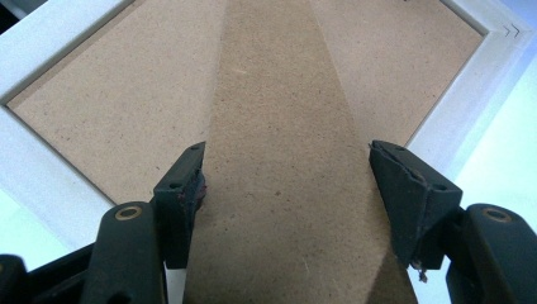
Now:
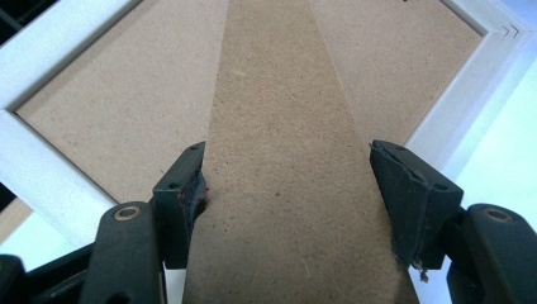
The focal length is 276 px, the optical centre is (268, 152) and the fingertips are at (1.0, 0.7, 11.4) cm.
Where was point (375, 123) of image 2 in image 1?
[377, 121]
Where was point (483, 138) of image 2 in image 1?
[481, 139]
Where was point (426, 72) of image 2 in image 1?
[427, 71]
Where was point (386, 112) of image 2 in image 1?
[388, 110]
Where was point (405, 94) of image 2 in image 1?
[408, 92]
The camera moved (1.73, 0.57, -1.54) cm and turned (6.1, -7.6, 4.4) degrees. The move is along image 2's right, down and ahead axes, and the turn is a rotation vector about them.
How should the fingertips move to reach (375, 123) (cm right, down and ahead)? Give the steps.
Same point in image 1: (377, 121)
Lens distortion: small
With the camera's turn undone = (377, 121) rotated by (-6.1, 7.6, -4.4) degrees = (419, 139)
Disparity in x = 419 - 375 = 44 px
Pixels from centre = 419 - 268 = 151 px
Depth = (focal length * move right - pixels from centre * move ahead) / disparity = (276 * 1.73 - 151 * (-1.54)) / 44 = (477.48 - (-232.54)) / 44 = 710.02 / 44 = 16.1 cm
Right of the camera = (x - centre x) * depth / focal length = (375 - 268) * 16.1 / 276 = 6.2 cm
Down from the camera = (y - centre y) * depth / focal length = (123 - 152) * 16.1 / 276 = -1.7 cm
From the fingertips = (right, down, depth) - fingertips = (6.2, -1.7, 16.1) - (1.0, 0.7, 11.4) = (5.2, -2.4, 4.7) cm
Is that point where the fingertips would close? no
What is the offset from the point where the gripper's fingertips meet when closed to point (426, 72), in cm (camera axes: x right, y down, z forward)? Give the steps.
Same point in image 1: (427, 71)
Lens distortion: small
With the camera's turn undone = (427, 71) rotated by (-6.1, 7.6, -4.4) degrees = (468, 82)
Disparity in x = 468 - 426 = 42 px
Pixels from centre = 468 - 268 = 200 px
Depth = (focal length * move right - pixels from centre * move ahead) / disparity = (276 * 1.73 - 200 * (-1.54)) / 42 = (477.48 - (-308)) / 42 = 785.48 / 42 = 18.7 cm
Right of the camera = (x - centre x) * depth / focal length = (426 - 268) * 18.7 / 276 = 10.7 cm
Down from the camera = (y - centre y) * depth / focal length = (72 - 152) * 18.7 / 276 = -5.4 cm
From the fingertips = (right, down, depth) - fingertips = (10.7, -5.4, 18.7) - (1.0, 0.7, 11.4) = (9.7, -6.1, 7.3) cm
Is that point where the fingertips would close? no
